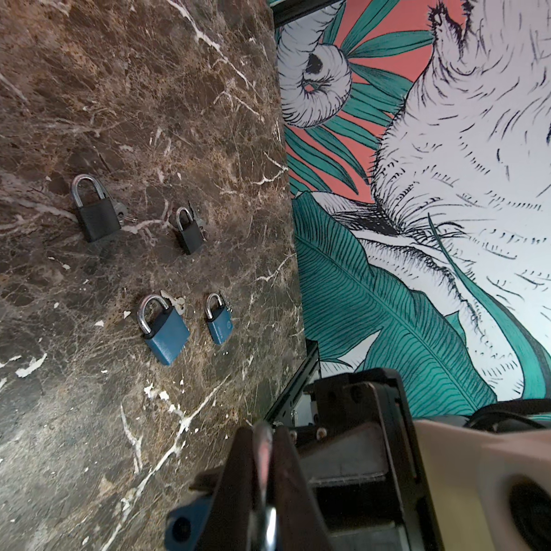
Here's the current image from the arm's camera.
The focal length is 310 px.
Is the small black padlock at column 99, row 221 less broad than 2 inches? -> yes
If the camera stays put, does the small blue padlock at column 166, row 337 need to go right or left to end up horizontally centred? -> right
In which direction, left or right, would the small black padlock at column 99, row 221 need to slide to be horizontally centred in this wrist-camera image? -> right
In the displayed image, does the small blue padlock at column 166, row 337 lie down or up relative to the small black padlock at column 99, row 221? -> down
